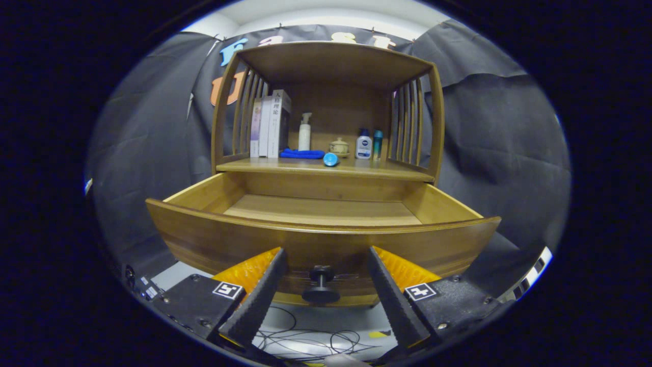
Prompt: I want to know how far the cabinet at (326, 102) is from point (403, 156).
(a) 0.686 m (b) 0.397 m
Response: (b)

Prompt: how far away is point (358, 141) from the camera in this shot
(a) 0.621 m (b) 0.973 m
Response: (a)

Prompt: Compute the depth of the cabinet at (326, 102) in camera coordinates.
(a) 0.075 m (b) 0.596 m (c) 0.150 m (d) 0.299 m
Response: (b)

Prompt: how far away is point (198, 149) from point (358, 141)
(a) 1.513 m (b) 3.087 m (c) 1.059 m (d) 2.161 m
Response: (c)

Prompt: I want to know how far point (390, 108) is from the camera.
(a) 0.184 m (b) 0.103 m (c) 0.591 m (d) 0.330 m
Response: (c)

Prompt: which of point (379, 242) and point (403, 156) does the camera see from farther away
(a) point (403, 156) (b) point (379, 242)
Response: (a)

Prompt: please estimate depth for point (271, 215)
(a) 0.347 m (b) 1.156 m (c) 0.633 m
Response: (a)

